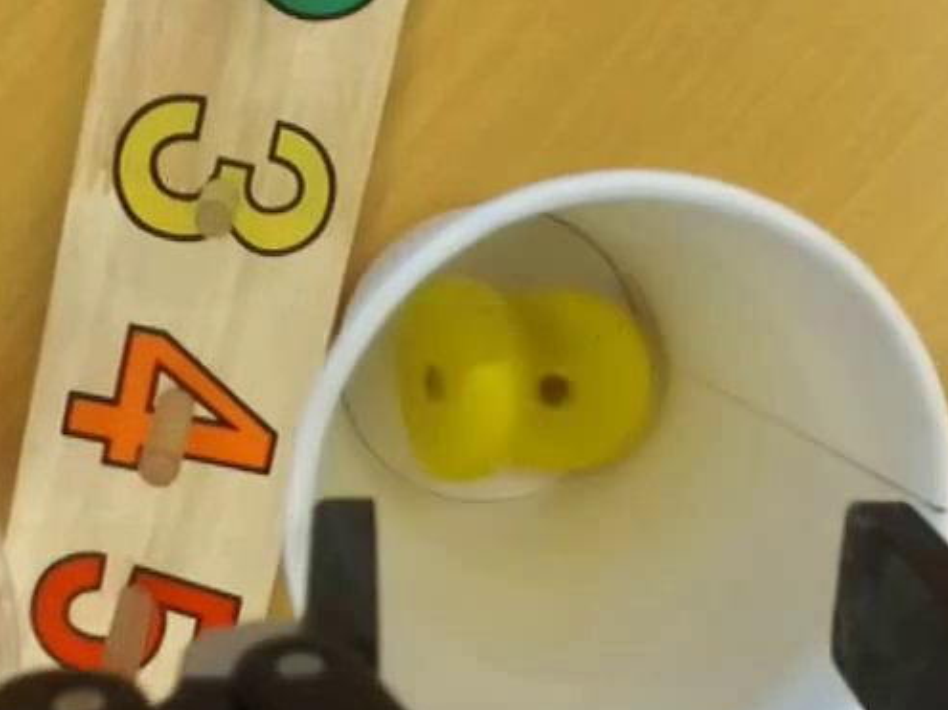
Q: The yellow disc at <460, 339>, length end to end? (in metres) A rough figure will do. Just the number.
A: 0.04
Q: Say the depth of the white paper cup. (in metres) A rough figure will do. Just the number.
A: 0.24
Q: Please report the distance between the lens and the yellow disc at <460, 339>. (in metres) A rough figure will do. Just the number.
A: 0.26
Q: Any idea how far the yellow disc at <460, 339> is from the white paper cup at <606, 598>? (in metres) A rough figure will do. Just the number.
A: 0.05
